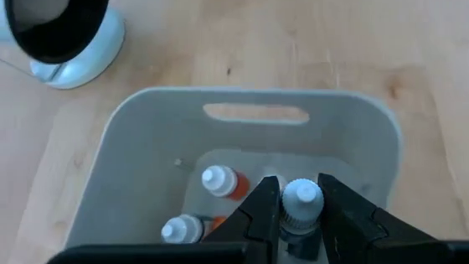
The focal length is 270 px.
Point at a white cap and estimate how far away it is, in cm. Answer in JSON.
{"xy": [182, 227], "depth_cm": 14.5}
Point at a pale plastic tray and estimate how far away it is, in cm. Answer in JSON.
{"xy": [164, 140], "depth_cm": 16.9}
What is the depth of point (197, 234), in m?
0.151
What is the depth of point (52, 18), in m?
0.209
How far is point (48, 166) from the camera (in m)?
0.244
